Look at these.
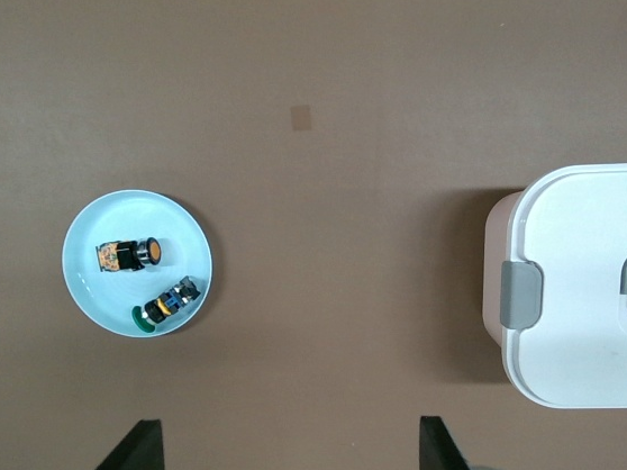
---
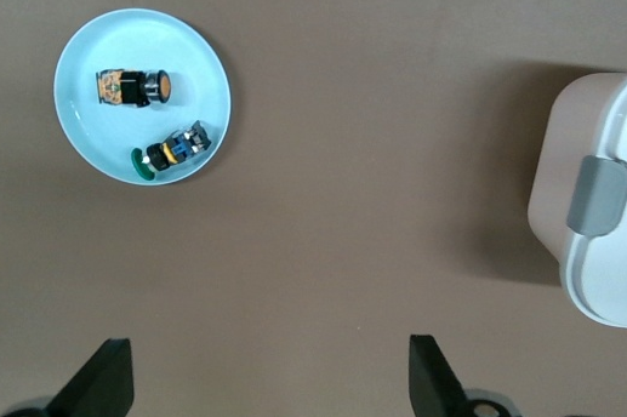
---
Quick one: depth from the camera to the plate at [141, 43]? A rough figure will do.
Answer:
19 inches
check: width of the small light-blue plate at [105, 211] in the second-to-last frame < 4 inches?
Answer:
no
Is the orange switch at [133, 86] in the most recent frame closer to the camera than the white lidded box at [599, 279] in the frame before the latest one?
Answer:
no
